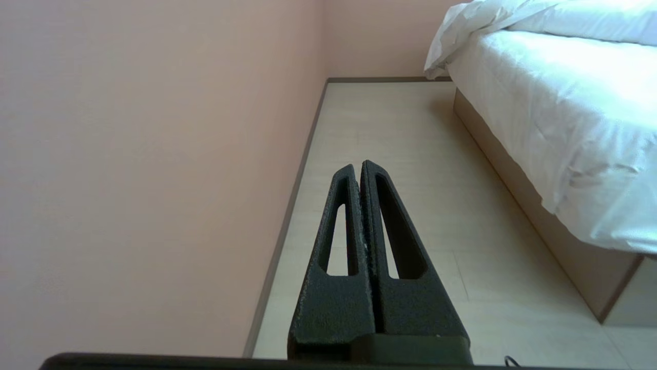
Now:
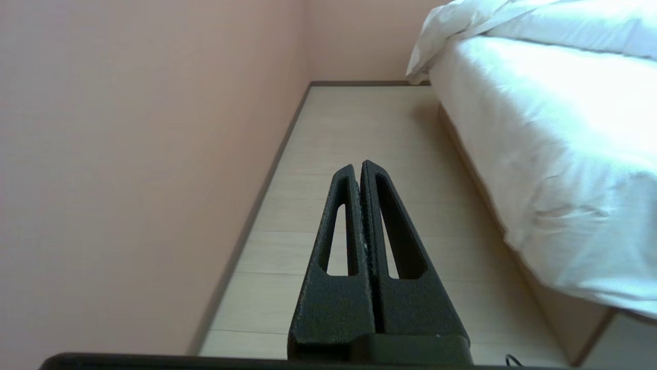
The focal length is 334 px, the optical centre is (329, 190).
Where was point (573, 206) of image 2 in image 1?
[607, 165]
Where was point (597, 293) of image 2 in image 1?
[627, 241]
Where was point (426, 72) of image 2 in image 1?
[443, 67]
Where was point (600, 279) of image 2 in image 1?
[630, 229]
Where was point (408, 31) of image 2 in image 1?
[422, 28]
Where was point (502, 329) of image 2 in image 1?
[532, 290]
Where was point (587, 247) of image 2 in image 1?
[619, 201]
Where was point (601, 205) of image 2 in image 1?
[633, 163]
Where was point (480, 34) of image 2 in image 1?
[503, 28]
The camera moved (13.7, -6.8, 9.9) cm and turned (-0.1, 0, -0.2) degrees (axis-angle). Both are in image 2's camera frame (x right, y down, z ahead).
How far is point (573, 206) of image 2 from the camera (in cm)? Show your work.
Same point in image 1: (607, 165)
Lens distortion: small
With the camera's turn undone = (607, 165) rotated by (0.1, 0, 0.2) degrees = (607, 165)
Disparity in y = 165 - 206 = -41 px
Pixels from centre = 165 - 190 = -25 px
Depth = (focal length * move down - pixels from centre * move ahead) / disparity = (334 * (-6.8) - (-25) * 9.9) / (-41) = (-2271.2 - (-247.5)) / (-41) = -2023.7 / (-41) = 49.4 cm
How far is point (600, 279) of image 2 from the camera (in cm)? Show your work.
Same point in image 1: (630, 229)
Lens distortion: small
With the camera's turn undone = (630, 229) rotated by (0.1, 0, 0.2) degrees = (630, 229)
Disparity in y = 229 - 279 = -50 px
Pixels from centre = 229 - 190 = 39 px
Depth = (focal length * move down - pixels from centre * move ahead) / disparity = (334 * (-6.8) - 39 * 9.9) / (-50) = (-2271.2 - 386.1) / (-50) = -2657.3 / (-50) = 53.1 cm
